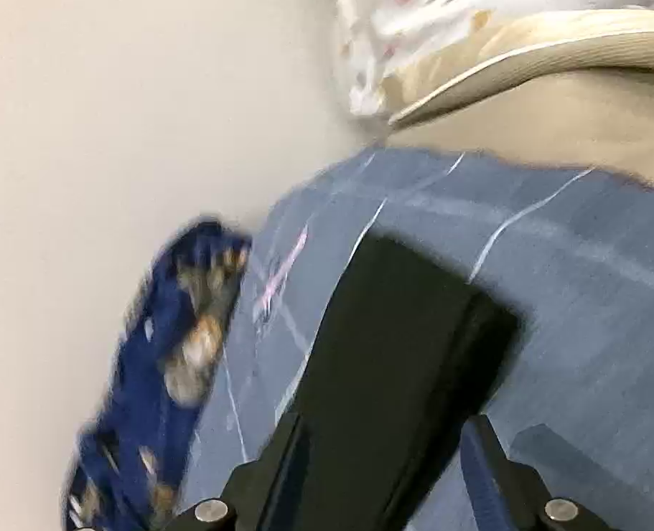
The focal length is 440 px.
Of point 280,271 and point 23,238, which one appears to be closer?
point 280,271

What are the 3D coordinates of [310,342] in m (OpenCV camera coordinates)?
(-0.012, 0.054, 0.306)

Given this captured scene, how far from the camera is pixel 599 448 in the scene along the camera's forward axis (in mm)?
99

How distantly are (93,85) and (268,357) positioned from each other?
577mm

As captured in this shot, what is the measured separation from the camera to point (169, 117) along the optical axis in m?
0.672

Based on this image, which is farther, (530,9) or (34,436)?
(34,436)

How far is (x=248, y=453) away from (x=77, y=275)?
508 mm

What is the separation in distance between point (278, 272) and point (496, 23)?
32.3 cm

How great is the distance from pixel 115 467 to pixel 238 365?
31.0 cm

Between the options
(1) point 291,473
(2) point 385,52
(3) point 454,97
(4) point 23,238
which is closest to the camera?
(1) point 291,473

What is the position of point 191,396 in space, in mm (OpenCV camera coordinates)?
(-192, 177, 576)

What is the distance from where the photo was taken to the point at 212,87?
68.0cm

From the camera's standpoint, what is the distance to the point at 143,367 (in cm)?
60.5

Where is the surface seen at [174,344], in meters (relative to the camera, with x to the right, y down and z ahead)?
(-0.225, 0.110, 0.610)

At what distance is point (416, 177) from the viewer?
291 millimetres

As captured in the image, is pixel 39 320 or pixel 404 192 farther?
pixel 39 320

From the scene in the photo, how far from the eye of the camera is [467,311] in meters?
0.168

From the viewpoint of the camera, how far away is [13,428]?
0.676 meters

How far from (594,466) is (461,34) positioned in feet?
1.366

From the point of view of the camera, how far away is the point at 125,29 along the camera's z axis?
624mm

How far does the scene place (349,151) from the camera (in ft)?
2.457

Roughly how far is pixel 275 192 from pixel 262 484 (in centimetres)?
67.3

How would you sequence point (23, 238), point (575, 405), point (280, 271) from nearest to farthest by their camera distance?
point (575, 405) < point (280, 271) < point (23, 238)
